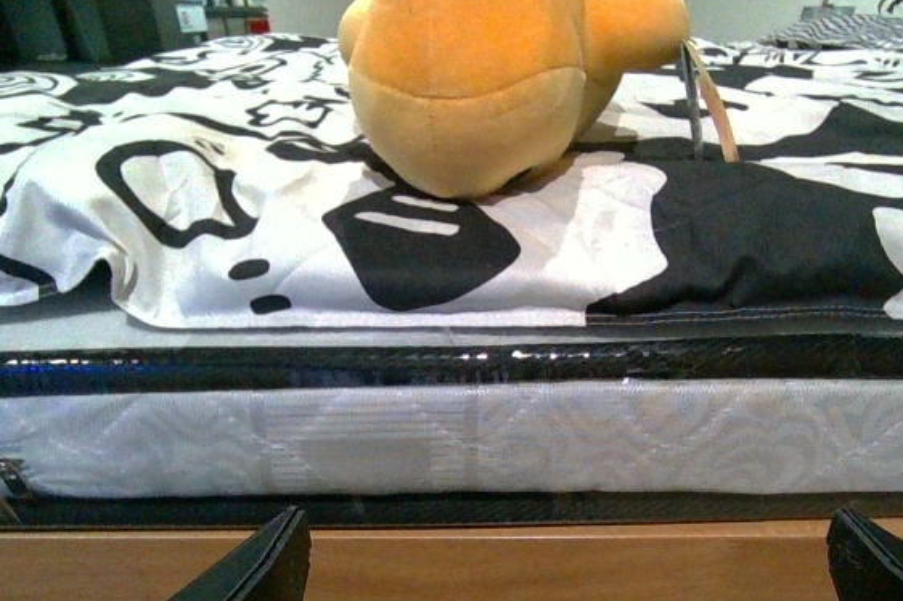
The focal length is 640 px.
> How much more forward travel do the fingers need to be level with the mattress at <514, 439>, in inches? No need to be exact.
5in
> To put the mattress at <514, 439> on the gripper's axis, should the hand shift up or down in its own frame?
Down
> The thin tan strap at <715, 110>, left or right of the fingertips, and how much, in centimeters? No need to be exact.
10cm right
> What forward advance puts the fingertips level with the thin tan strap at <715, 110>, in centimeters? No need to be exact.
29cm
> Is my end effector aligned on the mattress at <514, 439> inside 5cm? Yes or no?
No
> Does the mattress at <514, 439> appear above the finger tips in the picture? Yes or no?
Yes
